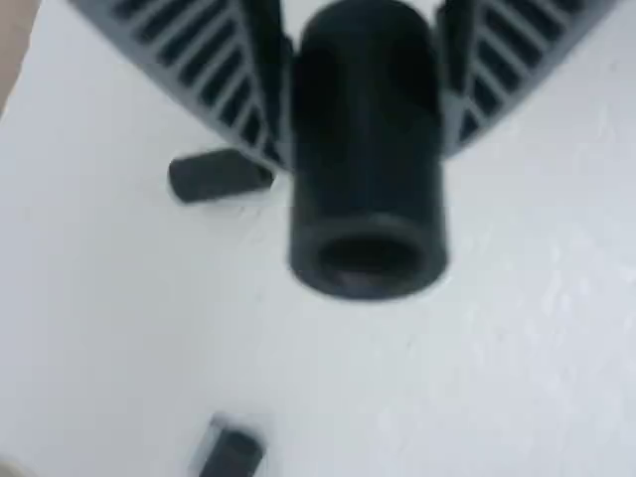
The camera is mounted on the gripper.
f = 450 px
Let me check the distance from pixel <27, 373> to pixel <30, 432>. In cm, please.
3.5 cm
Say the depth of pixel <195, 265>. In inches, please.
11.6 in
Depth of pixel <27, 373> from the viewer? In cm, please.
27.0 cm
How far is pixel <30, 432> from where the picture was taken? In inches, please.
10.4 in
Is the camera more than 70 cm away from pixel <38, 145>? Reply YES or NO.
NO
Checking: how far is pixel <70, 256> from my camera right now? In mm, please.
284 mm
